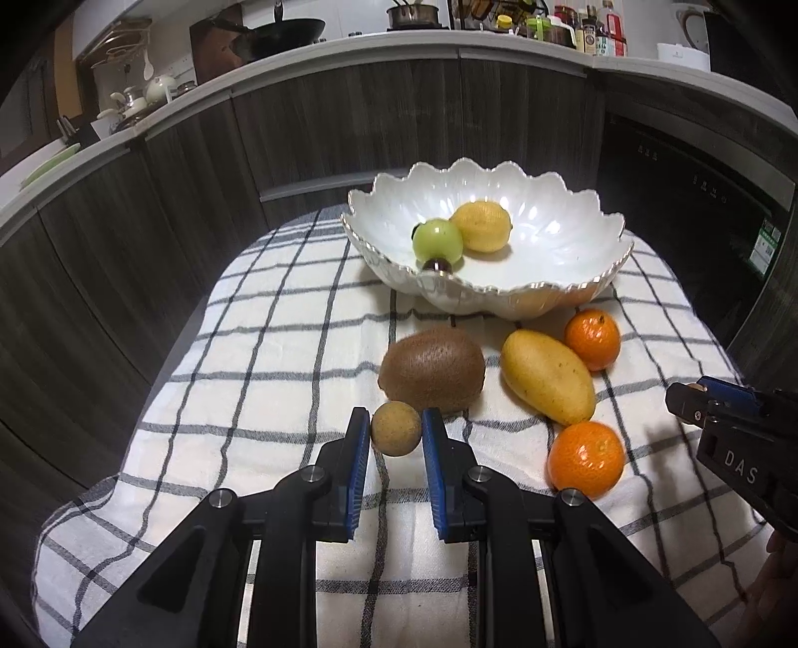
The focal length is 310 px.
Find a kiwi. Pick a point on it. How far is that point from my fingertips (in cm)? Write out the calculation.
Where the fingertips would meet: pixel (395, 419), depth: about 13.1 cm
Kiwi: pixel (436, 368), depth: about 16.4 cm
Ahead = object depth - fingertip depth = 16.4 - 13.1 = 3.3 cm
Right of the fingertips: about 2.2 cm
Down from the fingertips: about -1.9 cm
Straight-line distance = sqrt(ahead^2 + right^2 + down^2) = sqrt(3.3^2 + 2.2^2 + (-1.9)^2) = 4.4 cm
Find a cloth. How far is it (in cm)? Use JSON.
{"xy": [300, 325], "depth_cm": 26.7}
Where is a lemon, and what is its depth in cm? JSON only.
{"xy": [483, 224], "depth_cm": 27.1}
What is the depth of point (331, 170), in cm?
73.7
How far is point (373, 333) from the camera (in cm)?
25.1
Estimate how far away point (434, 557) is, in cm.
13.1
